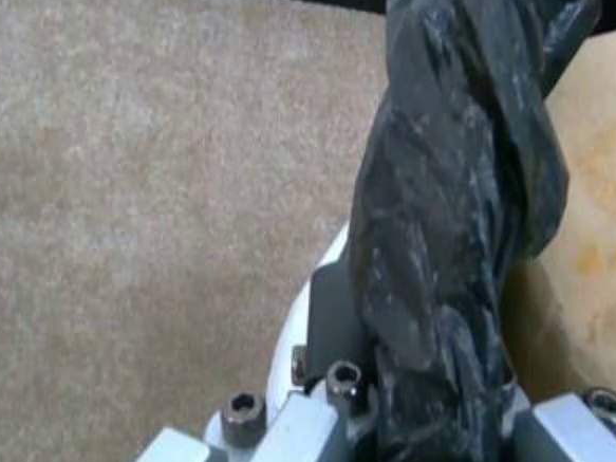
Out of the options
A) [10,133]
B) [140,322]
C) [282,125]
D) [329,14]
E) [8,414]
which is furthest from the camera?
[329,14]

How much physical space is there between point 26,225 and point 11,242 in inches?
0.66

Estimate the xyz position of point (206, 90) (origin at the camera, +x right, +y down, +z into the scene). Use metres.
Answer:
(-0.109, -0.114, 0.571)

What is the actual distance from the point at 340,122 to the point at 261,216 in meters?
0.143

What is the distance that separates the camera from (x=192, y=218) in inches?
19.75

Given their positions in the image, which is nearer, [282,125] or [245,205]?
[245,205]

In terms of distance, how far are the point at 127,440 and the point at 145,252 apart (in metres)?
0.129

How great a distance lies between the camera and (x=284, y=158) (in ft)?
1.836

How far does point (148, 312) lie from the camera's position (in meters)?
0.452

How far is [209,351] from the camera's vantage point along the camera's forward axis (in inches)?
17.76

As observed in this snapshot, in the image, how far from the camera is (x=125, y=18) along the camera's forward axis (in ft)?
1.909

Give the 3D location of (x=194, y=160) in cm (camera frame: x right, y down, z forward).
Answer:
(-11.3, -5.4, 53.0)

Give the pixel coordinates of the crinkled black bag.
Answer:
(447, 225)

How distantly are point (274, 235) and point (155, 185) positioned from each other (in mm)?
119

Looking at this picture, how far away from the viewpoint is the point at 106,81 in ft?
1.779

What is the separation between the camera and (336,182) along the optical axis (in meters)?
0.564

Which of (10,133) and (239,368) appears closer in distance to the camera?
(239,368)

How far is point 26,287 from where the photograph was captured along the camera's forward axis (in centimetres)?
43.7
